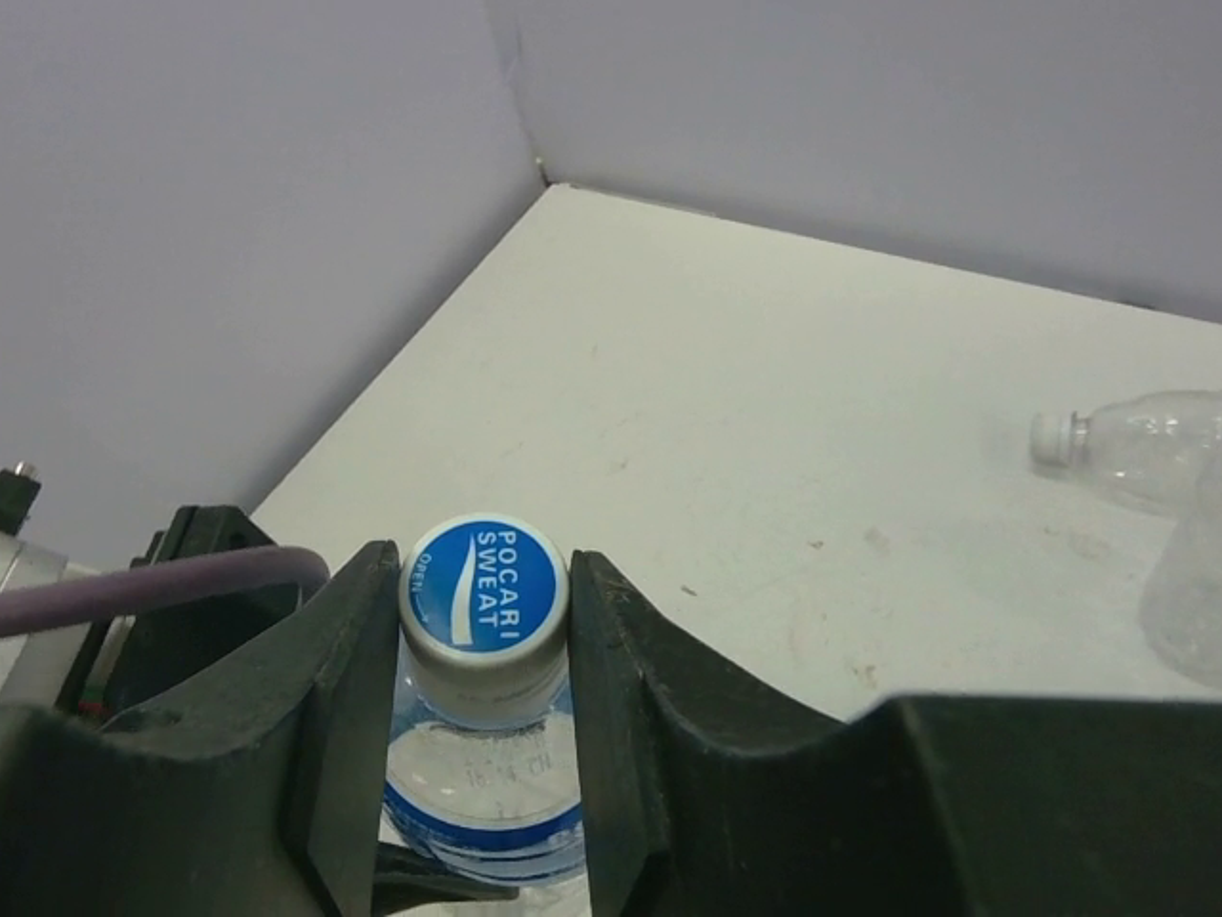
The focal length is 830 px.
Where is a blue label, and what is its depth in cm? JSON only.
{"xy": [485, 572], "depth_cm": 13.7}
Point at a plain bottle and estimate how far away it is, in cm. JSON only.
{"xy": [1133, 447], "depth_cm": 50.0}
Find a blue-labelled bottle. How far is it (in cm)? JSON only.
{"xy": [480, 797], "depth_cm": 17.7}
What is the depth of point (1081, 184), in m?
0.57
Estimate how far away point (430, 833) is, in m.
0.19
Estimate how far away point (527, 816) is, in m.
0.18
